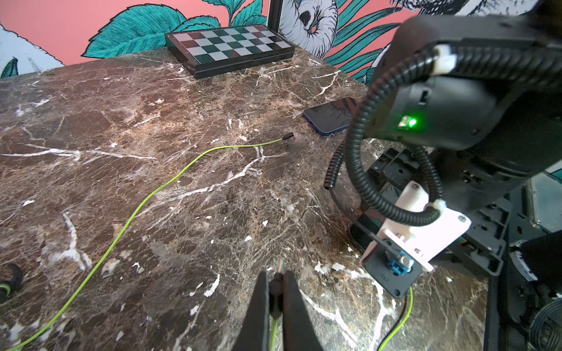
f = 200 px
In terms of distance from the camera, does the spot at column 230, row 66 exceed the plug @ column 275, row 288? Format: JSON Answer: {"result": true}
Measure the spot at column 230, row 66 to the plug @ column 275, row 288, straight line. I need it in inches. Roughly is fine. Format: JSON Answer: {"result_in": 18}
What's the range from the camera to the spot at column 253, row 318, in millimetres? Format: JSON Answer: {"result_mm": 68}
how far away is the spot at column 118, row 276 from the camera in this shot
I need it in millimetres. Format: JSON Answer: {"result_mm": 191}
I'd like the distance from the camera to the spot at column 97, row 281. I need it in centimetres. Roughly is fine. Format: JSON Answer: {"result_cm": 19}
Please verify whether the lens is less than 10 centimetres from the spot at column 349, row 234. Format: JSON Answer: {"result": false}
